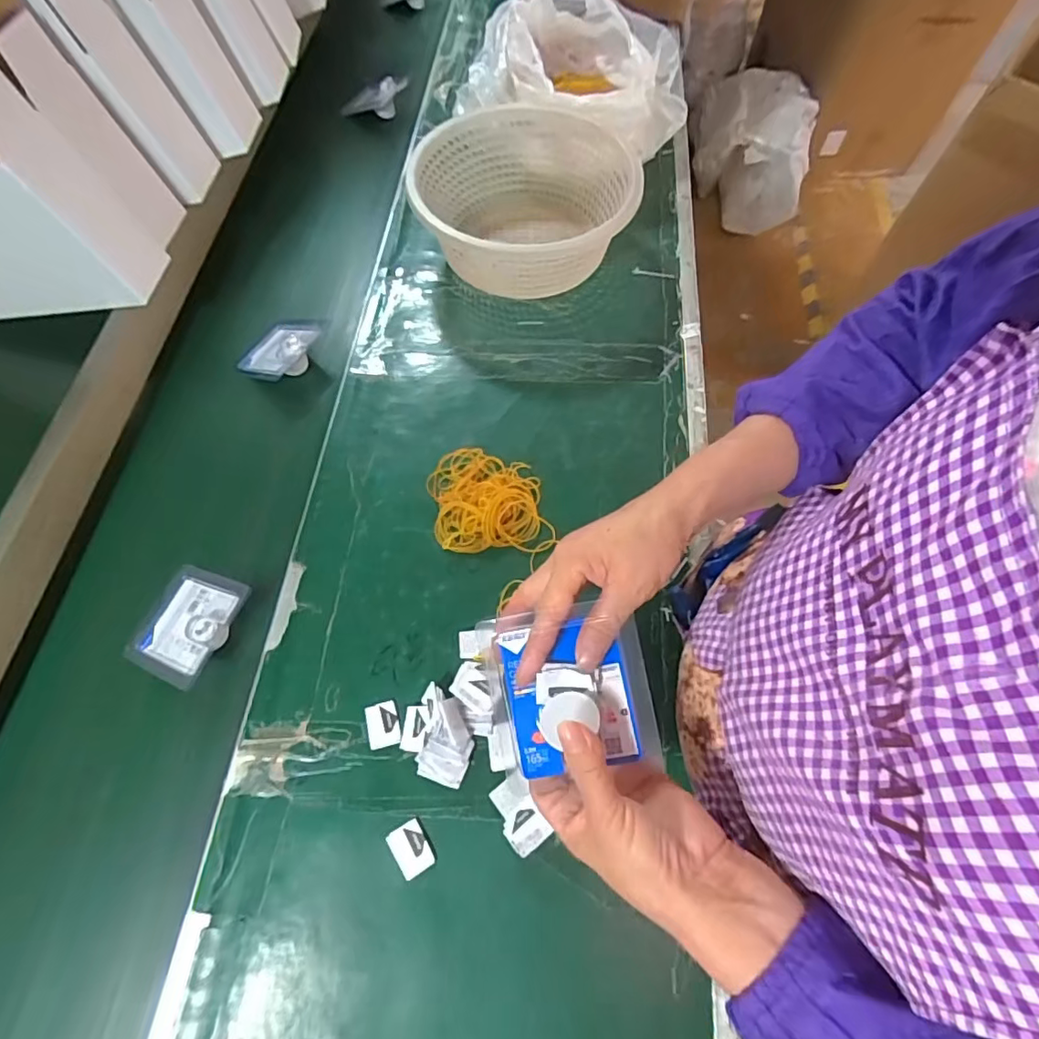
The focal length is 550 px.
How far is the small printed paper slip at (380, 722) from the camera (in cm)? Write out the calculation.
Edge pixels: (379, 702), (387, 748)
True size ≈ 4.0 cm
Size in the image = √((387 - 379)² + (748 - 702)²) = 47 px
Depth = focal length × true size / size in the image = 550 × 4.0 / 47 = 46.8 cm
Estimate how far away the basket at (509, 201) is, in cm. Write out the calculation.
Edge pixels: (407, 195), (643, 195)
True size ≈ 29.6 cm
Size in the image = 643 - 407 = 236 px
Depth = focal length × true size / size in the image = 550 × 29.6 / 236 = 69.0 cm
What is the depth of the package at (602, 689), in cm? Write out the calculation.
Edge pixels: (524, 616), (556, 777)
True size ≈ 10.0 cm
Size in the image = √((556 - 524)² + (777 - 616)²) = 164 px
Depth = focal length × true size / size in the image = 550 × 10.0 / 164 = 33.5 cm
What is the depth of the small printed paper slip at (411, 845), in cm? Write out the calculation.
Edge pixels: (399, 825), (424, 872)
True size ≈ 4.2 cm
Size in the image = √((424 - 399)² + (872 - 825)²) = 53 px
Depth = focal length × true size / size in the image = 550 × 4.2 / 53 = 43.6 cm
